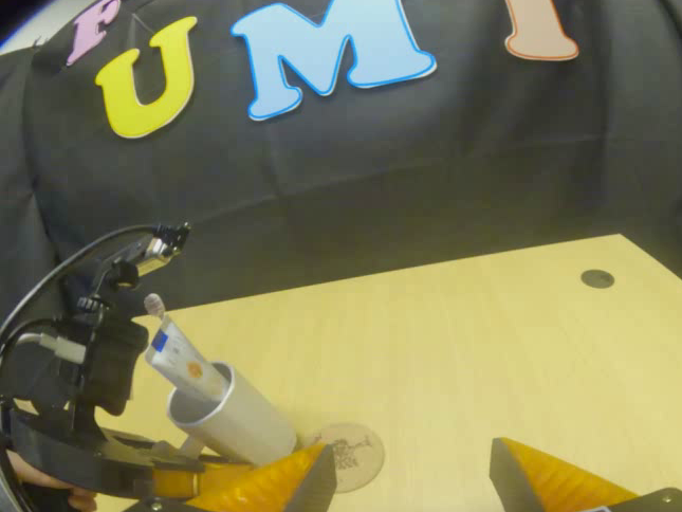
Input: How far back from the lens is the spot at (452, 232), in millimeters? No need to be exact. Just the number.
Output: 602
Input: Distance of the spot at (136, 385) from the lens, in millimeters? No need to be exact. Just the number.
Output: 468
Input: In this image, which is closer: the coaster at (353, 454) or the spot at (426, 225)?
Output: coaster at (353, 454)
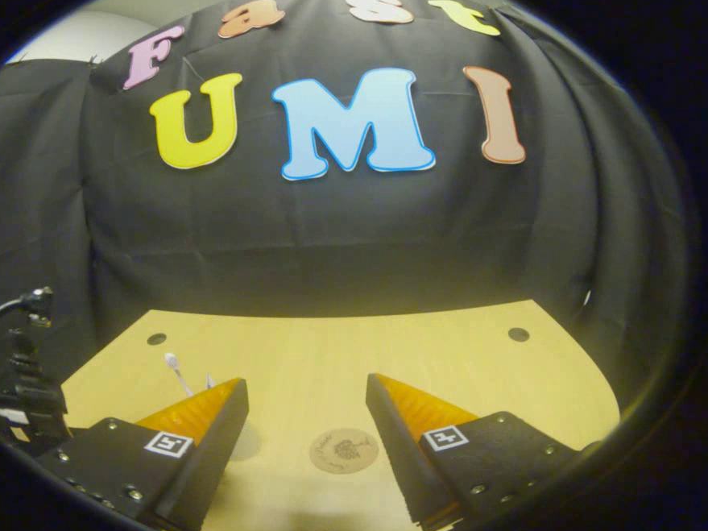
Input: How far back from the lens is the coaster at (344, 450), in millimeters? No need to be exact. Just the number.
Output: 255
Input: Distance of the spot at (313, 416) from the lens, in millimeters? No need to be exact. Just the number.
Output: 316
Input: In this image, which is closer: the spot at (307, 453) or the spot at (403, 371)?
Output: spot at (307, 453)
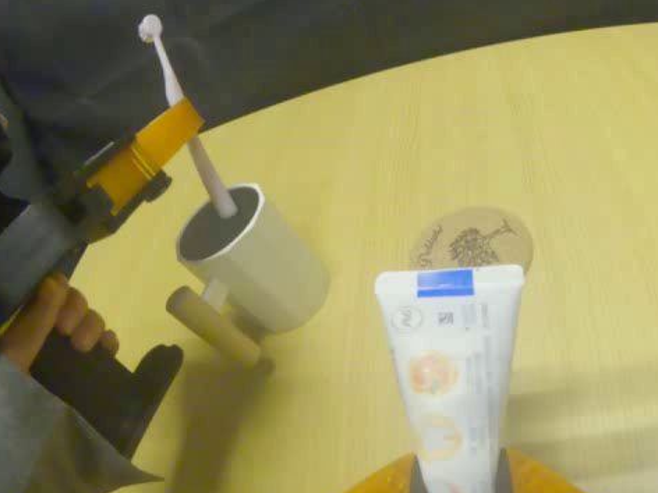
Input: How far back from the lens is the toothbrush at (208, 174), in millimeters? No need to be exact. Just the number.
Output: 291
Input: Distance of the white toothpaste tube at (452, 361) from the lens, in millimeters? No need to be exact. Just the number.
Output: 107
Input: In this image, which is closer: the spot at (190, 412) or the spot at (476, 152)?
Output: spot at (190, 412)
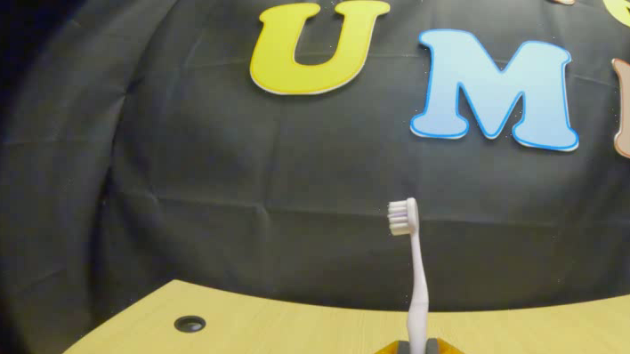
Input: How far back from the lens is the spot at (327, 153), in millimeters? No need to be exact. Just the number.
Output: 602
Input: Distance of the spot at (545, 212) from the lens, in millimeters? No need to be exact. Just the number.
Output: 470
